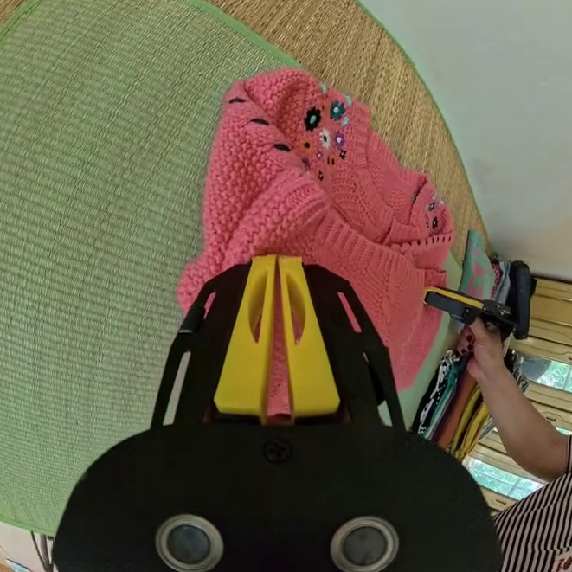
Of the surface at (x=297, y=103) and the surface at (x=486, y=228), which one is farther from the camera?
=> The surface at (x=486, y=228).
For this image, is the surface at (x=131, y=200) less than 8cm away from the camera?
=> Nope.
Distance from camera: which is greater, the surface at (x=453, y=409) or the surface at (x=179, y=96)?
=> The surface at (x=453, y=409).
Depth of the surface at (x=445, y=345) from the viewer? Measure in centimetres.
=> 75.2cm.
